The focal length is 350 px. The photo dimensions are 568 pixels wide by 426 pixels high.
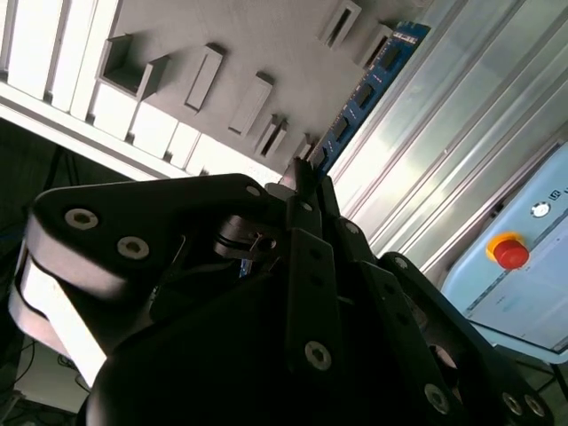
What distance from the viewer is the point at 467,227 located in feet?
1.267

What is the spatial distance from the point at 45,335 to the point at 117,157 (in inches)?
11.90

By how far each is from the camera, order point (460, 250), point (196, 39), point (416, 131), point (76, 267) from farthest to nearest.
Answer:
point (460, 250) → point (416, 131) → point (196, 39) → point (76, 267)

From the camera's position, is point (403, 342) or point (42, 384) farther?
point (42, 384)

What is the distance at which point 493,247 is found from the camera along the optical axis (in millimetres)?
353

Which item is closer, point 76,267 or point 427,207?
point 76,267

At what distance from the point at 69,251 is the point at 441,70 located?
0.325 metres

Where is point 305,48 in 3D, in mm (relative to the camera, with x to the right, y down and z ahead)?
(19, -136, 292)

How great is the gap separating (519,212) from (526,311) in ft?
0.491

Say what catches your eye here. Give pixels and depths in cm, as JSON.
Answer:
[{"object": "pale blue box", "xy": [532, 303], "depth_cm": 40.1}, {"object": "round red button", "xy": [510, 253], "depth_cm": 33.7}, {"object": "ribbed silvery metal table", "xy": [461, 133], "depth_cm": 33.3}]

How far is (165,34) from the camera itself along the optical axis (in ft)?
0.947

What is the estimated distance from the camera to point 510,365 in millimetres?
93

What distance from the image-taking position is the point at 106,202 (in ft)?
0.260

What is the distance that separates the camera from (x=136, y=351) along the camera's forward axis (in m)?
0.057

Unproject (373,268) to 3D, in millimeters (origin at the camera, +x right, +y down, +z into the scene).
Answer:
(26, 17, 101)

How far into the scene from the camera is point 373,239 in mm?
399

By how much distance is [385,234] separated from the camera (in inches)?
15.58

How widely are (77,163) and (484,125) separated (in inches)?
49.34
